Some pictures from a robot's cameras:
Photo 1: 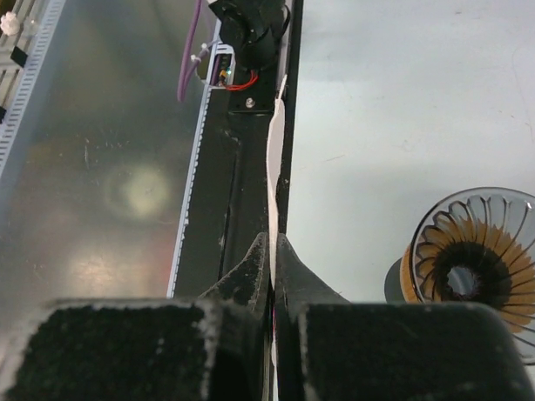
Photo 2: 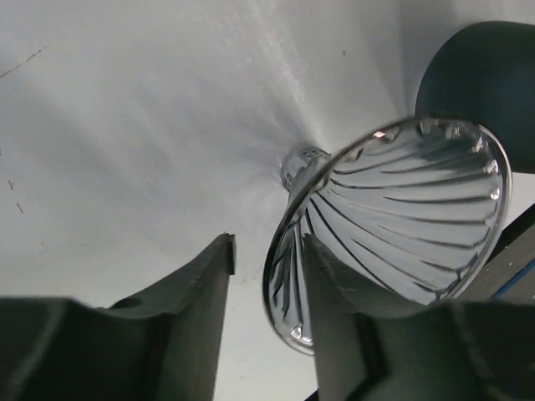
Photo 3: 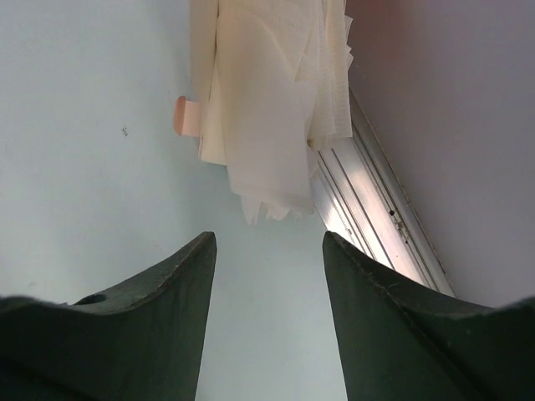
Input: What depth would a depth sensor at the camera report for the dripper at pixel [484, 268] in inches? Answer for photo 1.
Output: Its depth is about 10.4 in.
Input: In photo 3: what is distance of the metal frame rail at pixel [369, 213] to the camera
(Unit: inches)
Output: I'd estimate 11.2 in.
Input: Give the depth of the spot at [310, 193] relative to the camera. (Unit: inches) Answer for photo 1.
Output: 18.1 in from the camera.
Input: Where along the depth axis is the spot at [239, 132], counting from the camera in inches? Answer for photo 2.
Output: About 6.7 in.
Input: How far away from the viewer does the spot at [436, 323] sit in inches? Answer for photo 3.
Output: About 1.9 in from the camera.
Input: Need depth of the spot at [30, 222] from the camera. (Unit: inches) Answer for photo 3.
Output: It's roughly 10.9 in from the lens.
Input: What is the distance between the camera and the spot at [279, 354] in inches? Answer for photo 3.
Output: About 10.4 in.
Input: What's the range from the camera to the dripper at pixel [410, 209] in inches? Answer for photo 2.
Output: The camera is 6.5 in from the dripper at pixel [410, 209].
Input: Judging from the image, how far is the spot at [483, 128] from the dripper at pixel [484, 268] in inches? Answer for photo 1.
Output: 10.1 in or so.
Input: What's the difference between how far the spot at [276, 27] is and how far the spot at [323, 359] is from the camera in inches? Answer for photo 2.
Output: 2.4 in.
